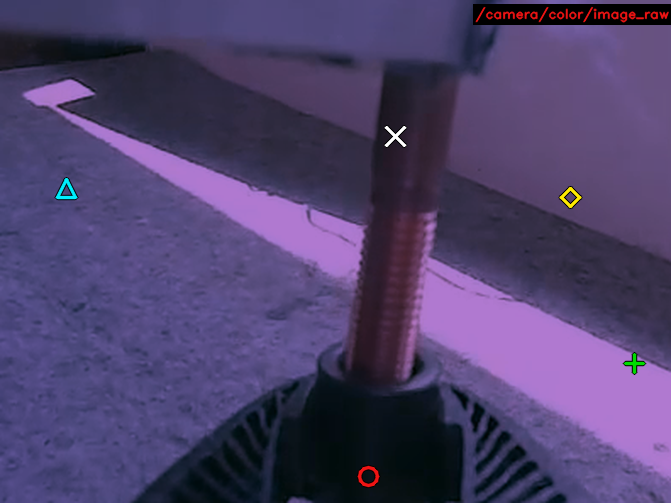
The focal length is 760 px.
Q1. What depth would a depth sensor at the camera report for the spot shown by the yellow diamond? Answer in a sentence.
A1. The camera is 19.9 in from the spot shown by the yellow diamond.

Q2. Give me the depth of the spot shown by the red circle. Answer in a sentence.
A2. The camera is 4.5 in from the spot shown by the red circle.

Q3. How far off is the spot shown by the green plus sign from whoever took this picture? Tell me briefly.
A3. Roughly 14.4 in.

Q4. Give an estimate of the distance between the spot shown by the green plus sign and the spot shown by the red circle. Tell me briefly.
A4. Best guess: 11.4 in.

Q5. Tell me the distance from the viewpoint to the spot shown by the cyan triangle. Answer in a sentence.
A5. I'd estimate 19.4 in.

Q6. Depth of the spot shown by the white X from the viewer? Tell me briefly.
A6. 4.0 in, roughly.

